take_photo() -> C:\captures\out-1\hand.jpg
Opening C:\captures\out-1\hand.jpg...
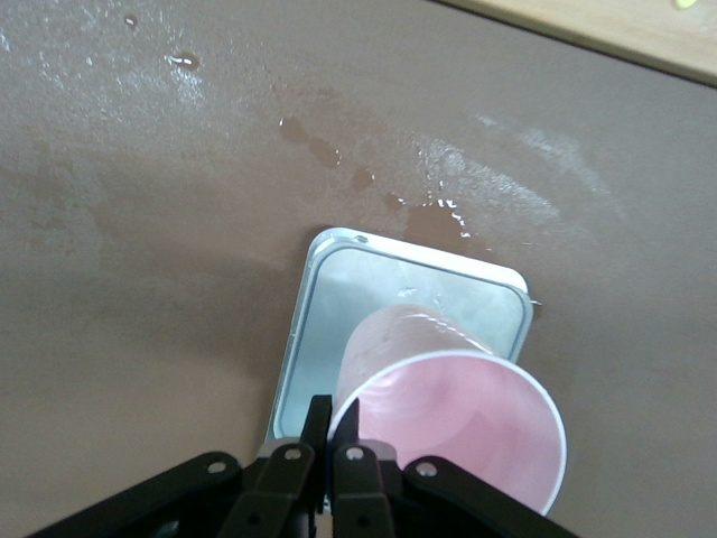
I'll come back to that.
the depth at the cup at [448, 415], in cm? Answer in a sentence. In camera coordinates, the cup at [448, 415] has a depth of 20.8 centimeters.
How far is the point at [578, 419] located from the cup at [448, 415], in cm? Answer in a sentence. A string stretched from the point at [578, 419] to the cup at [448, 415] would measure 18.4 centimeters.
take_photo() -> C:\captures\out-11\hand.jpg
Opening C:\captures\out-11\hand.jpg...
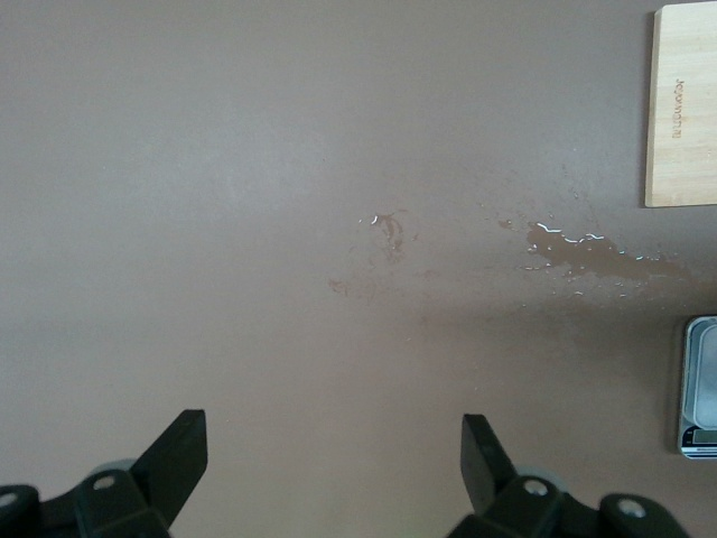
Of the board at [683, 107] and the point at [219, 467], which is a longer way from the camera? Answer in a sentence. Between the board at [683, 107] and the point at [219, 467], the more distant from the lens is the point at [219, 467].
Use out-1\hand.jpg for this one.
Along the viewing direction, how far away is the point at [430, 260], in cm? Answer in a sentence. The point at [430, 260] appears at a camera distance of 25.7 centimeters.
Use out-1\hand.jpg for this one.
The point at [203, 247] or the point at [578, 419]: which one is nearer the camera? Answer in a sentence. For the point at [203, 247] versus the point at [578, 419], closer to the camera is the point at [203, 247].
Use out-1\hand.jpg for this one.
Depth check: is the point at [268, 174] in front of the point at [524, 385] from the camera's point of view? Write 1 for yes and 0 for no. 0
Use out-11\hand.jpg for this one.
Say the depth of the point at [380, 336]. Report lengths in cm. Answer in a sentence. The depth of the point at [380, 336] is 61.1 centimeters.
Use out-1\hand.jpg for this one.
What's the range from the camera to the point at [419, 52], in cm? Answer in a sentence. From where the picture was taken, the point at [419, 52] is about 26.5 centimeters away.
